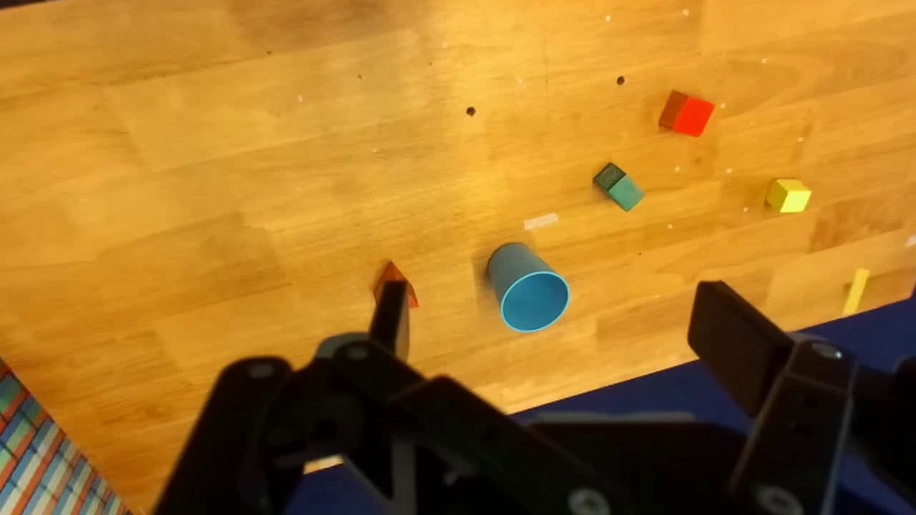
Question: Determine the physical width of the cup. Give it in inches. Round it. Tell me briefly.
Answer: Maybe 4in.

Question: the depth at the cup, in inches? Round it. Answer in a sentence.
Answer: I'd say 23in.

